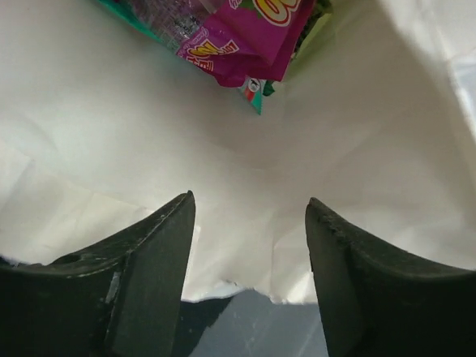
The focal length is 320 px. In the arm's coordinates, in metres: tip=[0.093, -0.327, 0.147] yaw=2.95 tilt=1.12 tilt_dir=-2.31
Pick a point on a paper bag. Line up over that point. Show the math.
Paper bag: at (121, 147)
Going straight down, the gripper lands at: (124, 189)
Offset right in the image ≈ -0.003 m
Offset up in the image ≈ 0.032 m
Image right, in the arm's axes = (cos(yaw), sin(yaw)) = (cos(2.95), sin(2.95)) = (-0.982, 0.190)
Image up, in the arm's axes = (-sin(yaw), cos(yaw)) = (-0.190, -0.982)
Move = offset right × image right + offset up × image up = -0.003 × (-0.982, 0.190) + 0.032 × (-0.190, -0.982) = (-0.003, -0.032) m
Goal = tip + move = (0.093, -0.327) + (-0.003, -0.032) = (0.090, -0.359) m
Distance to move = √((-0.003)² + (-0.032)²) = 0.032 m
Lined up to begin with (within 0.02 m)? 0.032 ≥ 0.02, so no
